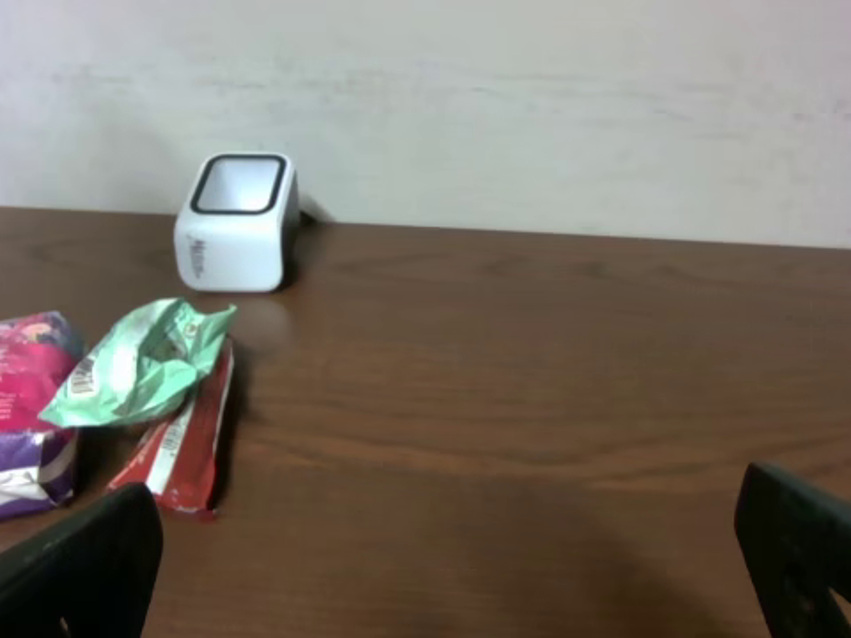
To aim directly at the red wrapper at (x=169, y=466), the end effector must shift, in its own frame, down.
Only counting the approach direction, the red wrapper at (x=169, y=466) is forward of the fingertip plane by 15cm.
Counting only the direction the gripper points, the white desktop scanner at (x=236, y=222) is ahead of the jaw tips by 38cm.
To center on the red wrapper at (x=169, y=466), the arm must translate left.
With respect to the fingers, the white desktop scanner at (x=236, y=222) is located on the left.
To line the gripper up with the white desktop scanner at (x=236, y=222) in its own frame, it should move 16cm to the left and 5cm down.
